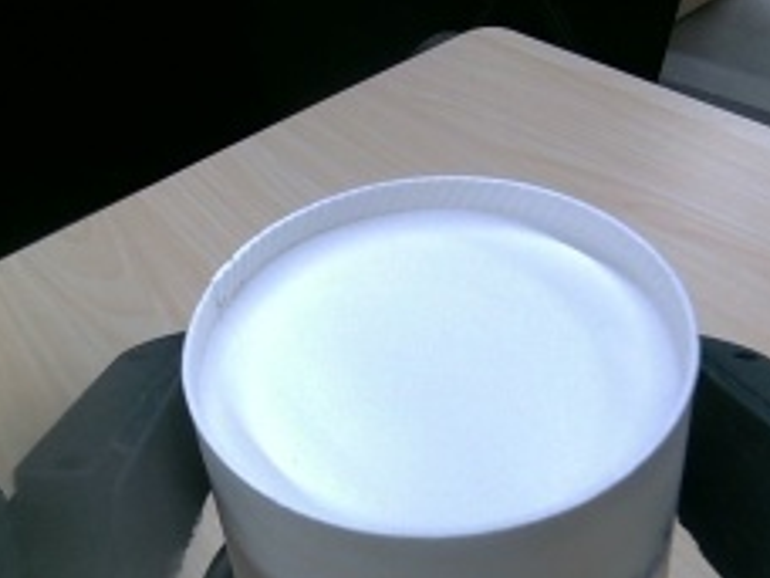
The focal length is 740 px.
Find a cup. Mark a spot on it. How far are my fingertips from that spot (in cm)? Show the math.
Where the fingertips would meet: at (428, 376), depth ~ 11.2 cm
Cup: at (444, 343), depth ~ 8.3 cm
Ahead = object depth - fingertip depth = 8.3 - 11.2 = -2.9 cm
Right of the fingertips ~ -0.1 cm
Down from the fingertips ~ -0.5 cm
Distance = sqrt(ahead**2 + right**2 + down**2) = sqrt((-2.9)**2 + (-0.1)**2 + (-0.5)**2) = 2.9 cm
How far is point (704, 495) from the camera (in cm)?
8.7
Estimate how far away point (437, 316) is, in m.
0.09
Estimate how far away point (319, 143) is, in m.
0.48
